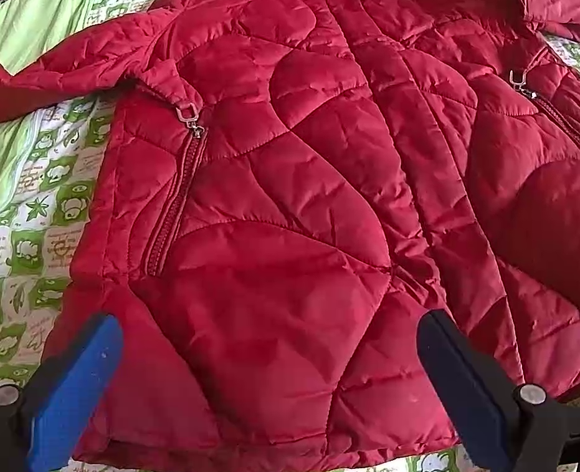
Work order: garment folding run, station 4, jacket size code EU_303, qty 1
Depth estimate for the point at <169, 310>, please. 222mm
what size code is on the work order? EU_303
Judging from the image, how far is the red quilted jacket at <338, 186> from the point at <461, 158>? 103mm
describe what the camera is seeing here A red quilted jacket with zip pockets is laid out on a green and white patterned cloth, with gripper fingers at the lower left and right.
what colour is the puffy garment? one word Red
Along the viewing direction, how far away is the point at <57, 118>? 375mm
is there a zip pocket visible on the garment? Yes, there is.
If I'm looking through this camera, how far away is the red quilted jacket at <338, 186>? 272mm
